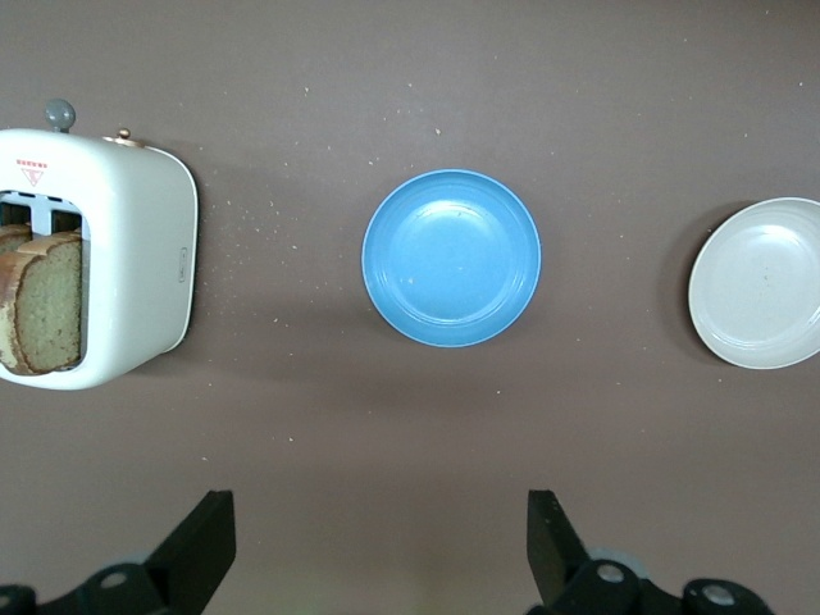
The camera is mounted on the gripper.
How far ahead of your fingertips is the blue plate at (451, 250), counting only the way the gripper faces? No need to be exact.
41 cm
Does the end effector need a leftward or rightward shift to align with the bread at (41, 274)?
left
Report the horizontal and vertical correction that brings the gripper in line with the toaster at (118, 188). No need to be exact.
24 cm left / 14 cm up
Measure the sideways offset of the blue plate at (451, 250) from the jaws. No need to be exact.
5 cm right
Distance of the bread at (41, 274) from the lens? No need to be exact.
37 cm
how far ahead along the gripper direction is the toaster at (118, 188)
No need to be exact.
26 cm
